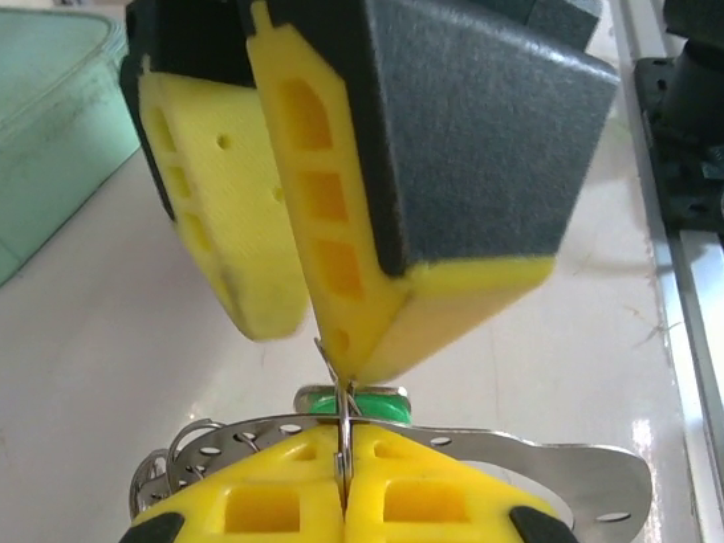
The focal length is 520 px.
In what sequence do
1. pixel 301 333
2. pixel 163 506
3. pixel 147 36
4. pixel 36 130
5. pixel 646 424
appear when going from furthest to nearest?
pixel 36 130, pixel 301 333, pixel 646 424, pixel 147 36, pixel 163 506

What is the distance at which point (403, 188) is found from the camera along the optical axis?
0.062m

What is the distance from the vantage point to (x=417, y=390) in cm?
28.1

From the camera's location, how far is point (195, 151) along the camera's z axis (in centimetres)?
10.6

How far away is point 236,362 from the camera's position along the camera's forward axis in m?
0.301

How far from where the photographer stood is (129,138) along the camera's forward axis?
1.408ft

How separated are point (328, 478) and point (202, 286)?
0.286 metres

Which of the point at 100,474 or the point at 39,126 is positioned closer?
the point at 100,474

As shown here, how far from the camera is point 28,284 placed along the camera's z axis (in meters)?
0.355

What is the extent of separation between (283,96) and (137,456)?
25.6cm

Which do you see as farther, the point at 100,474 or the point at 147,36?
the point at 100,474

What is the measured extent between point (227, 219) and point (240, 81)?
30 millimetres

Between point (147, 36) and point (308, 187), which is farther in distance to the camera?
point (147, 36)

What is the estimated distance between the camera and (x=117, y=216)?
0.392m

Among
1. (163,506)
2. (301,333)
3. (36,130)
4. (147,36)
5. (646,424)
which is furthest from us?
(36,130)

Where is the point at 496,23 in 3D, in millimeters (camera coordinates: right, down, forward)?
(17, -32, 67)

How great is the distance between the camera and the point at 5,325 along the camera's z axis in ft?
1.091

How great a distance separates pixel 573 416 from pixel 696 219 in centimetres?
16.2

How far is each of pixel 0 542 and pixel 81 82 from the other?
0.302 meters

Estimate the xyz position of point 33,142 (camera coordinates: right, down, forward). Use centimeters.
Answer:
(-22.8, -9.0, 34.7)

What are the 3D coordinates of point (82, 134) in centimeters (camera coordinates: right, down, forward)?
(-21.2, -10.4, 38.3)

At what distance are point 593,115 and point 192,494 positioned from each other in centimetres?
8.2

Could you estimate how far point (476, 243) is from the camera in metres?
0.072
